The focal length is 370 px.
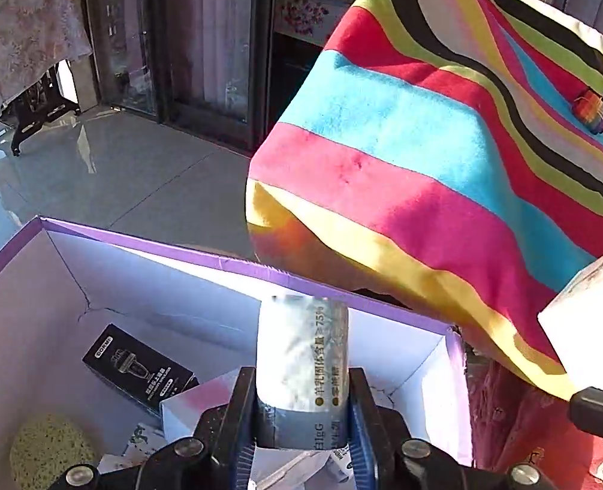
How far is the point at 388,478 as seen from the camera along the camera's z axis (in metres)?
0.07

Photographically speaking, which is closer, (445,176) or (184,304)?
(445,176)

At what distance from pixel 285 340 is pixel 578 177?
0.33 meters

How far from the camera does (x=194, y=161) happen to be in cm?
119.2

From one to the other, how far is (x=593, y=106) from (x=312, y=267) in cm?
49.5

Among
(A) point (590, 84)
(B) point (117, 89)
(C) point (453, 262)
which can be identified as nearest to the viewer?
(C) point (453, 262)

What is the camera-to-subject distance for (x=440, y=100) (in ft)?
0.66

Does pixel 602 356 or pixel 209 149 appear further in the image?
pixel 209 149

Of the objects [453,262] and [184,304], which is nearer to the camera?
[453,262]

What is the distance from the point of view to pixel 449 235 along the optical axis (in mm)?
182

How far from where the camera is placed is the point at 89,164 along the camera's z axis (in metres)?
1.17

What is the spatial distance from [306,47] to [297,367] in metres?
1.80

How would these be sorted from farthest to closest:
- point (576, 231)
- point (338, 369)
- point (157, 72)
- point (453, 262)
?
point (157, 72) > point (576, 231) > point (453, 262) > point (338, 369)

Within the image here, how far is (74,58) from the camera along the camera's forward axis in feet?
3.93

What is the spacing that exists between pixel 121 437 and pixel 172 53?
4.493 ft

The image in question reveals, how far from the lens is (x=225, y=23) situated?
107.9cm

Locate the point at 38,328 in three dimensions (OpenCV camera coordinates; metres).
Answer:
(-0.209, 0.061, 0.234)

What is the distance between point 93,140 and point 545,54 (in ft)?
4.85

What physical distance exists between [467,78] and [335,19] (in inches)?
57.89

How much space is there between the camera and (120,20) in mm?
1208

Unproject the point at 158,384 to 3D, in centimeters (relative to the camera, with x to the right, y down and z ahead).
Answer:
(-9.9, 9.4, 22.9)

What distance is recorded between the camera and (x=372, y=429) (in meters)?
0.09

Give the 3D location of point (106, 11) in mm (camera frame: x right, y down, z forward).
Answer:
(-821, -1025, 1196)
